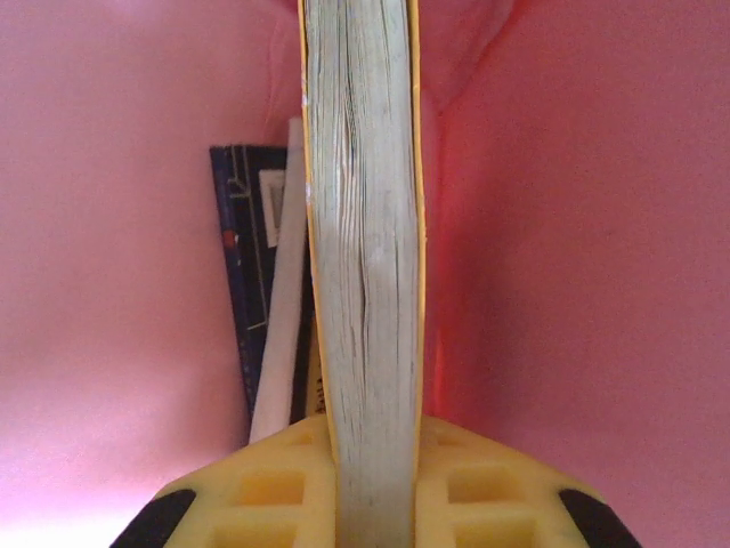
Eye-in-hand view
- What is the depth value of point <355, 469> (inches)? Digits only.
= 3
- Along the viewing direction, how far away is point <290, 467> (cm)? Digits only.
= 7
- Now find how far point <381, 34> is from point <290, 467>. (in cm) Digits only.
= 7
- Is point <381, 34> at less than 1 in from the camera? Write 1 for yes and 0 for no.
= 0
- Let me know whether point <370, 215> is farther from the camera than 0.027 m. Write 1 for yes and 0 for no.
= 1
